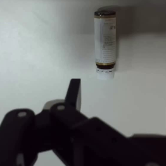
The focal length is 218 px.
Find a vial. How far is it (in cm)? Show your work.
Location: (105, 41)
Endpoints: (94, 43), (116, 43)
Span in pixels = 116 − 94 = 22 px
True span ≈ 2.5 cm
Depth = focal length × true span ÷ span in pixels = 218 × 2.5 ÷ 22 = 24.8 cm
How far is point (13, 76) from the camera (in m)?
0.261
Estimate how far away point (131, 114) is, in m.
0.294
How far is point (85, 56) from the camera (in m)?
0.263
